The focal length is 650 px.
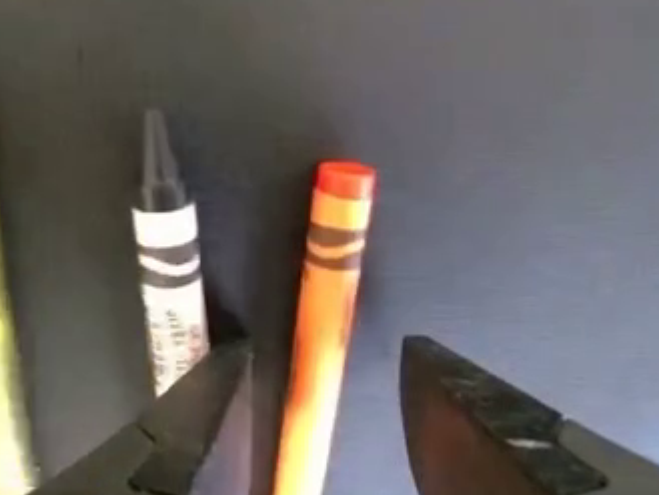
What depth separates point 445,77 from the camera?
101 mm

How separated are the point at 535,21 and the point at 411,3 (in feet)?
0.066

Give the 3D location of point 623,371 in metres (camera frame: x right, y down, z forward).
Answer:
(0.056, 0.024, 0.130)

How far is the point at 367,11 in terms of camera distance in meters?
0.095

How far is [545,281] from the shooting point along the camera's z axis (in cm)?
11.9

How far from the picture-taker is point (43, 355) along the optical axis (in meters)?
0.098

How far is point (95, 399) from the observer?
103 mm

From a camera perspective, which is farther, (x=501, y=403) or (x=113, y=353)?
(x=113, y=353)

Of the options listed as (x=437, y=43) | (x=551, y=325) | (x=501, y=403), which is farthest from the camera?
(x=551, y=325)

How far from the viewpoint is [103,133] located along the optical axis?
0.296ft

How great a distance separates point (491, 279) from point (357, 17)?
0.164 ft

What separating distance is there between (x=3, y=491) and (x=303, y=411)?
0.050 metres

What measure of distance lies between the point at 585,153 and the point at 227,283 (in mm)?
63

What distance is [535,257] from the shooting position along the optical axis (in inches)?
4.58

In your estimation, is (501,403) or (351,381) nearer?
(501,403)

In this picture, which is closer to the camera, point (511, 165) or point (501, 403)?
point (501, 403)

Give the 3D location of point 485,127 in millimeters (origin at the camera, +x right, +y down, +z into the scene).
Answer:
(24, -19, 106)

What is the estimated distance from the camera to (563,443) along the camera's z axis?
7.0 cm

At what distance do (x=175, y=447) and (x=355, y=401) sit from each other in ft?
0.175

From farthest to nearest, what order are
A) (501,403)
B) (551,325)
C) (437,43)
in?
1. (551,325)
2. (437,43)
3. (501,403)

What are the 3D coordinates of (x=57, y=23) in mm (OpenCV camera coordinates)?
(-36, -30, 84)

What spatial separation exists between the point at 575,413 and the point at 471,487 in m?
0.063

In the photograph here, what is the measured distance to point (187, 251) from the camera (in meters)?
0.092
